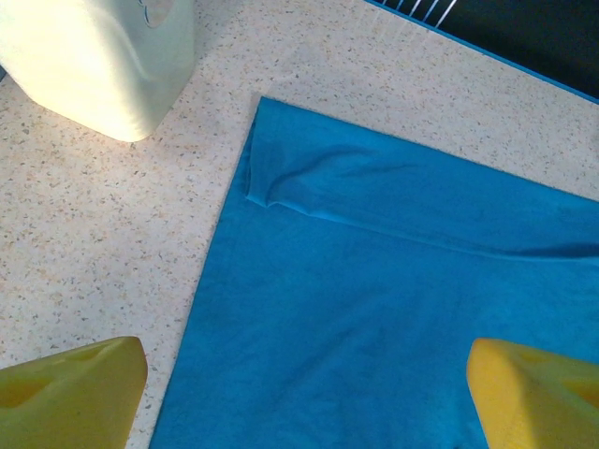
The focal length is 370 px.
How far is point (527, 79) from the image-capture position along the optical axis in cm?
44.9

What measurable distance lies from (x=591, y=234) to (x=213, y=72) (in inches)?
17.17

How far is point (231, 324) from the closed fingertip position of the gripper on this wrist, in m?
0.212

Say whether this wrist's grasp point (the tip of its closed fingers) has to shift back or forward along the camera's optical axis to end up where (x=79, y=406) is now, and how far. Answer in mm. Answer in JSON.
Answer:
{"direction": "back", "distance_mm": 25}

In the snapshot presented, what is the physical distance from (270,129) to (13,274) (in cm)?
24.0

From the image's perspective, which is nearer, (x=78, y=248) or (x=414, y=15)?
(x=78, y=248)

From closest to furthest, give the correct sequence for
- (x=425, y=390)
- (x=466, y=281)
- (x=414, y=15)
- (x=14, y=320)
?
1. (x=14, y=320)
2. (x=425, y=390)
3. (x=466, y=281)
4. (x=414, y=15)

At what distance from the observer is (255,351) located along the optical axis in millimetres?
289

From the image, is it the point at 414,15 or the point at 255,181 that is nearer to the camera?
the point at 255,181

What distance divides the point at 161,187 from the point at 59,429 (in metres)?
0.269

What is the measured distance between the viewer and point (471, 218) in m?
0.370

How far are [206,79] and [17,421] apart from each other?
0.345m

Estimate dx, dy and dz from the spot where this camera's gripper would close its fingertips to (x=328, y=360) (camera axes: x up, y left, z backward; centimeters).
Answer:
(-7.8, -2.3, -20.6)

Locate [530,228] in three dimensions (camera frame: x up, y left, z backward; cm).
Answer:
(-0.5, -24.3, -38.1)

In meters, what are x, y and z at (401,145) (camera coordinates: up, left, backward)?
(0.082, -0.107, -0.378)

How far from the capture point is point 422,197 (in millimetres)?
365

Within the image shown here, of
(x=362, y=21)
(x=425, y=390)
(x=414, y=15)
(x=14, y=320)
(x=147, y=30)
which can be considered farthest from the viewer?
(x=414, y=15)

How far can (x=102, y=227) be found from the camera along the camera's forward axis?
0.293 metres

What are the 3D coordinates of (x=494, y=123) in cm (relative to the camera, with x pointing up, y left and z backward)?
(11.6, -22.5, -41.7)

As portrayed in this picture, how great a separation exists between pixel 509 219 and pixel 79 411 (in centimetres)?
40.8

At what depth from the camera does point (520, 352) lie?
0.263 feet

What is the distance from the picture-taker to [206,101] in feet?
1.134

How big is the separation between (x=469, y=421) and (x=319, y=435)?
0.132 meters

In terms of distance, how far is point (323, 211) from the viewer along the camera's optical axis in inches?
13.27

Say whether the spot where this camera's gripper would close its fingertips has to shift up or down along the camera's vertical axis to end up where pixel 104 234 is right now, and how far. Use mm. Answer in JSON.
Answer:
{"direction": "up", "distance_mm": 26}

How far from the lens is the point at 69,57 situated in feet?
0.740

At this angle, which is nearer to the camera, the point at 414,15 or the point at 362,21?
the point at 362,21
